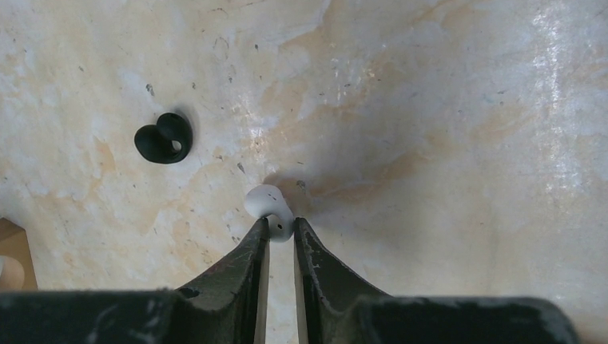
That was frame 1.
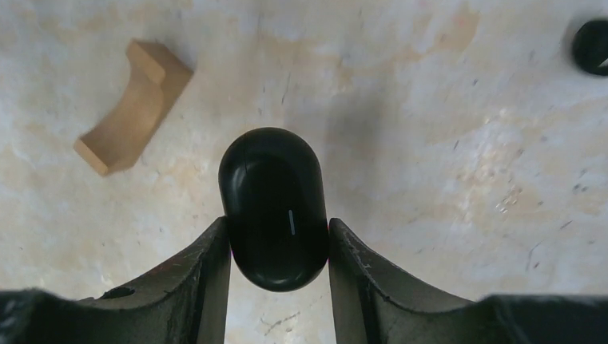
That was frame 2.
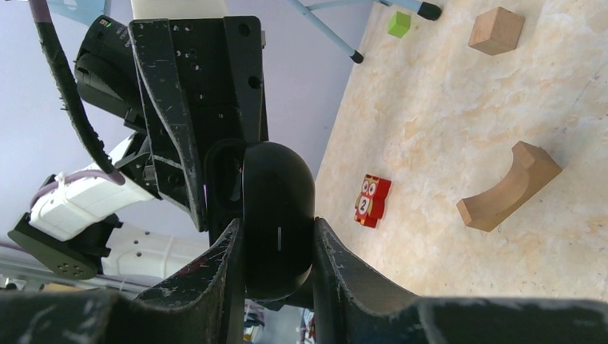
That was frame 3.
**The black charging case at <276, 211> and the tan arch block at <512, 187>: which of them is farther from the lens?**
The tan arch block.

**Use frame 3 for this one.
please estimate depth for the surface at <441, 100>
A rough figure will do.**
42 centimeters.

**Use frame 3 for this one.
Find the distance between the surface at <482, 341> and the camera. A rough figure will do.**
3 centimeters.

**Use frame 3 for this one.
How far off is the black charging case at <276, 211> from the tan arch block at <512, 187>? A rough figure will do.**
23 centimeters.

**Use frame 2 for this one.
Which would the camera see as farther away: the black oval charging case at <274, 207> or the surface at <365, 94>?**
The surface at <365, 94>.

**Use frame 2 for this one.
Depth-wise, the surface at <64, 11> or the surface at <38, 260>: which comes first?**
The surface at <64, 11>.

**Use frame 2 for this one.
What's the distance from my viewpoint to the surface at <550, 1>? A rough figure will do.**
14 centimeters.

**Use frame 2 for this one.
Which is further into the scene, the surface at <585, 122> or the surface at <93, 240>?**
The surface at <93, 240>.

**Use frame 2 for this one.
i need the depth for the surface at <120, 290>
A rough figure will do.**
7 centimeters.

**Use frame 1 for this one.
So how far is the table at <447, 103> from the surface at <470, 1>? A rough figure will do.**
3 centimeters.

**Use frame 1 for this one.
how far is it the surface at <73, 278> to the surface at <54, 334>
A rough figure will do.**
28 centimeters.

